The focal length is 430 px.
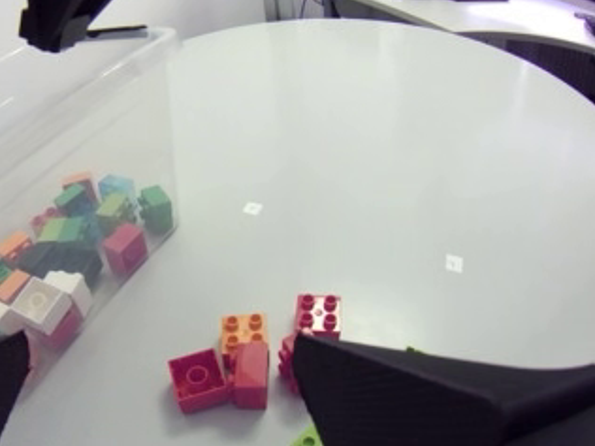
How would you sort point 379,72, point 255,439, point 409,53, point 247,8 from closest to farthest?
point 255,439 → point 379,72 → point 409,53 → point 247,8

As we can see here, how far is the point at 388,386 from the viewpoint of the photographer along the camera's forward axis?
72 millimetres

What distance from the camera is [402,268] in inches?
13.81

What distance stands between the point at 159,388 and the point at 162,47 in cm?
23.6

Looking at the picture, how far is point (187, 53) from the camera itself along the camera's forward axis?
2.587 ft

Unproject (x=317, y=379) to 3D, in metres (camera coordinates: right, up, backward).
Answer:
(0.006, -0.037, -0.099)

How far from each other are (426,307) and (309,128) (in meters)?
0.29

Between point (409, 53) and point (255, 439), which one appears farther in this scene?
point (409, 53)

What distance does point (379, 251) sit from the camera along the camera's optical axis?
14.39 inches

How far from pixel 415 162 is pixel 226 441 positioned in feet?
1.16

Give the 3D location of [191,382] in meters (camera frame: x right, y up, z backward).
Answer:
(-0.061, -0.098, -0.243)

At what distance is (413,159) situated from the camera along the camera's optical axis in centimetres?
47.5

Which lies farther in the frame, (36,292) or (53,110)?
(36,292)

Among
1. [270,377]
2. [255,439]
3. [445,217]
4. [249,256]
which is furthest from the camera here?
[445,217]

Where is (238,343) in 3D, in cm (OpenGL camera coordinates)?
(-3.6, -7.8, -26.7)

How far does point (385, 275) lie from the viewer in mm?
344

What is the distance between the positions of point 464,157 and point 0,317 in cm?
48.6

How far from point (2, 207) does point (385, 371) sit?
20.6cm

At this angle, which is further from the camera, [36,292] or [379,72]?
[379,72]

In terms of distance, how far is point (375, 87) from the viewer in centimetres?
62.6

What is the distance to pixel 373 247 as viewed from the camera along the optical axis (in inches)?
14.51

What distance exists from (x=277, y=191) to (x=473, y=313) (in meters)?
0.22

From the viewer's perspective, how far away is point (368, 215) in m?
0.40
